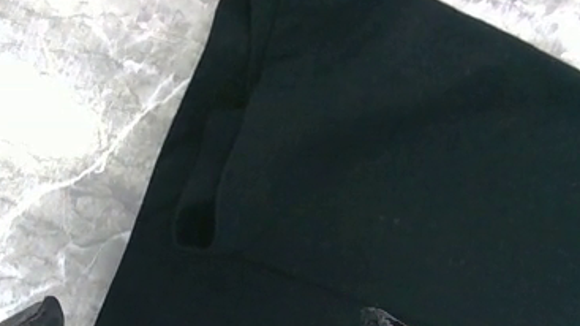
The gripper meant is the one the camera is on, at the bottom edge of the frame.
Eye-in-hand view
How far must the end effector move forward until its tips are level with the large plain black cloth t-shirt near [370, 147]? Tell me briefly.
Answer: 12.3 centimeters.
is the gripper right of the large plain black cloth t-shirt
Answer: no
